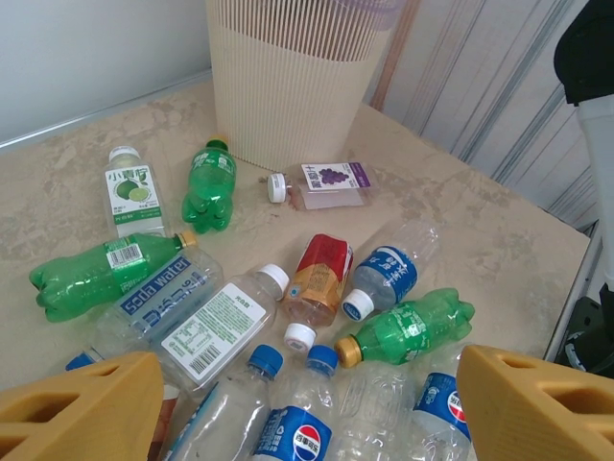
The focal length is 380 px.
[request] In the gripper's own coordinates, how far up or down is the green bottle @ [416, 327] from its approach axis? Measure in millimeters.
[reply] Down 185 mm
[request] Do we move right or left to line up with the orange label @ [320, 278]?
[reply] Right
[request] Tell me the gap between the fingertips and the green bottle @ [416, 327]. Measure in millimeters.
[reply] 316 mm
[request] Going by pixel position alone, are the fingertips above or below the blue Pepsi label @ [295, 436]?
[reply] Above
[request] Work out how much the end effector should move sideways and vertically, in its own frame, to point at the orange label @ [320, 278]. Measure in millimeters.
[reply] Right 16 mm; down 153 mm
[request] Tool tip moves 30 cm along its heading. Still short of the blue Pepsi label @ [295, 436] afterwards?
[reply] Nope
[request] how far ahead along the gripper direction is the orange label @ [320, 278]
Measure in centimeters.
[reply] 26.9 cm
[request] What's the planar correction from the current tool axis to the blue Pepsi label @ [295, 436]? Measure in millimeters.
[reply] Left 8 mm; down 211 mm
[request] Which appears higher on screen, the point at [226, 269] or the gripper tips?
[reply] The point at [226, 269]
